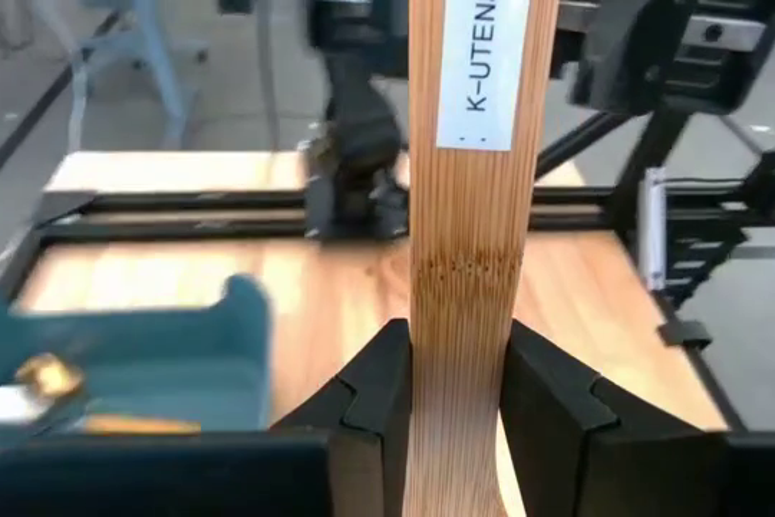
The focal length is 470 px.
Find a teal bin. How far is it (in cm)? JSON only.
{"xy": [164, 358], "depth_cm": 43.9}
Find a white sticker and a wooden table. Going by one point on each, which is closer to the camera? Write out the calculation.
White sticker: at (482, 72), depth ≈ 7.0 cm
Wooden table: at (320, 287), depth ≈ 53.7 cm
Depths: 7.0 < 53.7
Closer: white sticker
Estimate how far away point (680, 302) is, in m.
0.801
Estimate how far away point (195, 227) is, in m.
0.564
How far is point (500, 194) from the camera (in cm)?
7.8
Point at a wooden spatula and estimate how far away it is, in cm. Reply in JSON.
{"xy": [468, 216], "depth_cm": 8.0}
